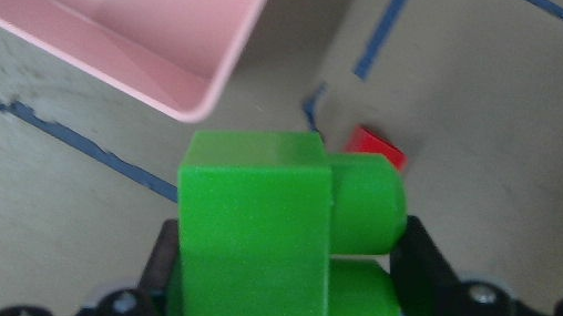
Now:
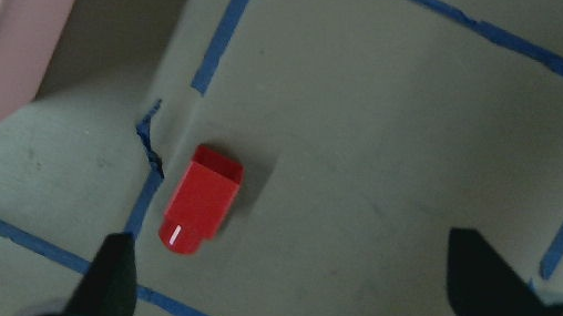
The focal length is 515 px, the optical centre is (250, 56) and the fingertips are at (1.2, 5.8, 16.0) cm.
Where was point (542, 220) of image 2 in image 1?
out of view
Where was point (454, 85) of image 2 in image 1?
out of view
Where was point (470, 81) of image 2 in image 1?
out of view
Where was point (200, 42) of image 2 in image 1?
[362, 34]
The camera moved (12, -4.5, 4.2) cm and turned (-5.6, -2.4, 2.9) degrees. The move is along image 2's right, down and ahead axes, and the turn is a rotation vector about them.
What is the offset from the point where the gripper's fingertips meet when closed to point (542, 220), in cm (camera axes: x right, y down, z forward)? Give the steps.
In image 1: out of view, so can't triangulate
Depth ≈ 30.7 cm
Right of the camera = (x − centre x) × depth / focal length = (542 − 250) × 30.7 / 515 = 17.4 cm
Down from the camera = (y − centre y) × depth / focal length = (220 − 56) × 30.7 / 515 = 9.8 cm
From the fingertips = (right, down, depth) − fingertips = (17.4, 9.8, 30.7) − (1.2, 5.8, 16.0) = (16.2, 4.0, 14.7) cm
Between the fingers? no
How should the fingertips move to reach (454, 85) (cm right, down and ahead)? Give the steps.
In image 1: out of view, so can't triangulate
Depth ≈ 30.0 cm
Right of the camera = (x − centre x) × depth / focal length = (454 − 250) × 30.0 / 515 = 11.9 cm
Down from the camera = (y − centre y) × depth / focal length = (85 − 56) × 30.0 / 515 = 1.7 cm
From the fingertips = (right, down, depth) − fingertips = (11.9, 1.7, 30.0) − (1.2, 5.8, 16.0) = (10.7, -4.1, 14.0) cm
Between the fingers? no
